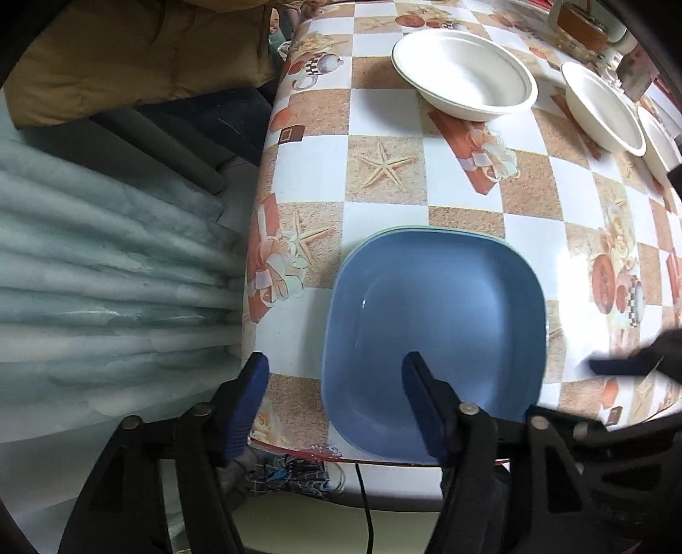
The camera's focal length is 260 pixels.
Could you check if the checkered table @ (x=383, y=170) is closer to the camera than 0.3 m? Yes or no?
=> yes
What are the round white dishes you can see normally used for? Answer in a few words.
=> Holding or serving food
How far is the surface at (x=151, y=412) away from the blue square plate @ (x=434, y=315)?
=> around 0.573 m
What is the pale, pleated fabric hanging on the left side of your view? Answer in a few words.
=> A curtain
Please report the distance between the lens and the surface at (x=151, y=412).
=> around 0.412 m
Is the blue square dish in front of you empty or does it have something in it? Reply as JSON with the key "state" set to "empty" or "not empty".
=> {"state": "empty"}
